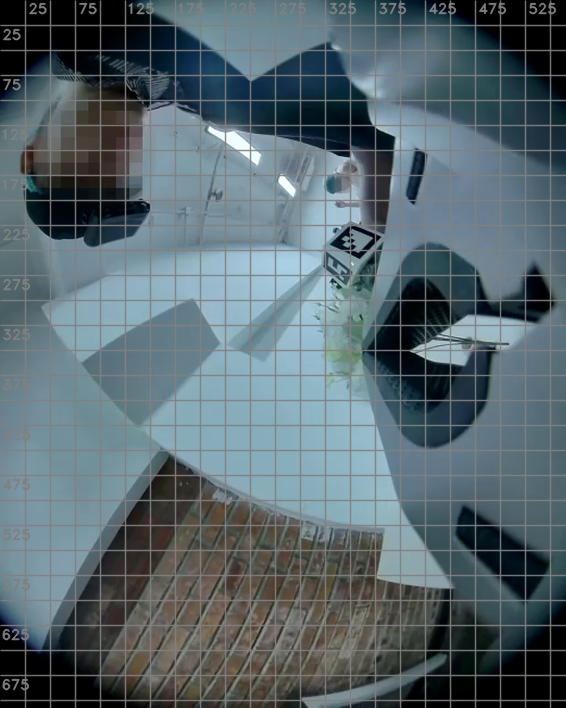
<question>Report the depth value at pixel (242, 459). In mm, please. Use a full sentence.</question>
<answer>Pixel (242, 459) sits 372 millimetres from the camera.</answer>
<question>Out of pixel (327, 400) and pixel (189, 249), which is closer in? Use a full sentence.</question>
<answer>Checking pixel (327, 400) against pixel (189, 249), the one with less depth is pixel (327, 400).</answer>
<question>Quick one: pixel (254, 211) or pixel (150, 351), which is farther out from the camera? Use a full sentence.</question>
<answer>Of pixel (150, 351) and pixel (254, 211), the one sitting further away is pixel (254, 211).</answer>
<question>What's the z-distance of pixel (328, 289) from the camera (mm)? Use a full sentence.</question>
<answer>From the look of it, pixel (328, 289) is 2508 millimetres from the camera.</answer>
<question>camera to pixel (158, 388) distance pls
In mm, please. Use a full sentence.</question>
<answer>The distance from the camera to pixel (158, 388) is 408 millimetres.</answer>
